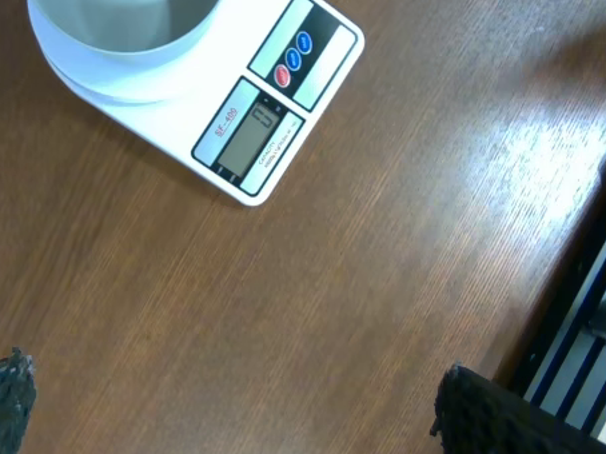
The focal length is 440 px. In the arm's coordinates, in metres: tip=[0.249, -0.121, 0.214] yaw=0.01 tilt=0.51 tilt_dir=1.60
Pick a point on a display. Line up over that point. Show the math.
Display: at (255, 131)
Going straight down, the gripper lands at: (244, 295)
Gap right in the picture ≈ 0.007 m
Gap up in the picture ≈ 0.117 m
Picture right, in the arm's axes = (cos(yaw), sin(yaw)) = (cos(0.01), sin(0.01)) = (1.000, 0.010)
Picture up, in the arm's axes = (-sin(yaw), cos(yaw)) = (-0.010, 1.000)
Move = gap right · picture right + gap up · picture up = 0.007 · (1.000, 0.010) + 0.117 · (-0.010, 1.000) = (0.006, 0.117) m
Goal = tip + move = (0.249, -0.121) + (0.006, 0.117) = (0.255, -0.004) m
Length of the move = √(0.006² + 0.117²) = 0.117 m
Already lined up (within 0.02 m)? 0.117 ≥ 0.02, so no
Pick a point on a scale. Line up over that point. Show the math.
Scale: at (224, 104)
Going straight down, the gripper lands at: (244, 295)
Gap right in the picture ≈ -0.015 m
Gap up in the picture ≈ 0.135 m
Picture right, in the arm's axes = (cos(yaw), sin(yaw)) = (cos(0.01), sin(0.01)) = (1.000, 0.010)
Picture up, in the arm's axes = (-sin(yaw), cos(yaw)) = (-0.010, 1.000)
Move = gap right · picture right + gap up · picture up = -0.015 · (1.000, 0.010) + 0.135 · (-0.010, 1.000) = (-0.016, 0.135) m
Goal = tip + move = (0.249, -0.121) + (-0.016, 0.135) = (0.233, 0.014) m
Length of the move = √((-0.016)² + 0.135²) = 0.136 m
Already lined up (within 0.02 m)? 0.136 ≥ 0.02, so no
